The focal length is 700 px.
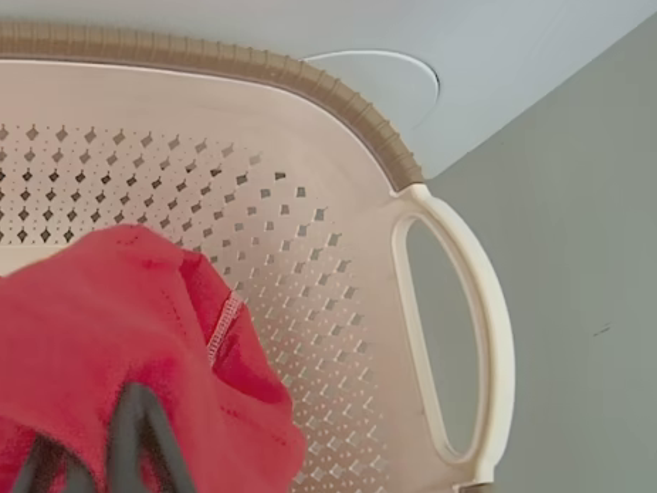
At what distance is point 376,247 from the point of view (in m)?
0.31

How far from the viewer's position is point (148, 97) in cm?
29.5

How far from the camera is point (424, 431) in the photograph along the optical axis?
272mm

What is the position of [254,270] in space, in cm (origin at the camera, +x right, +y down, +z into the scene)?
(-3.6, 1.2, 35.4)

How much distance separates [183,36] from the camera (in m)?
0.29

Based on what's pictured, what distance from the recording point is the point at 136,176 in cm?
32.4

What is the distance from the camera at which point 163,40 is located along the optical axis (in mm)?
283

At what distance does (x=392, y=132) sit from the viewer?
1.010 ft

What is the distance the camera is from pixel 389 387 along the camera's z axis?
0.29 metres

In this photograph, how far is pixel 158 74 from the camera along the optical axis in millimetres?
288
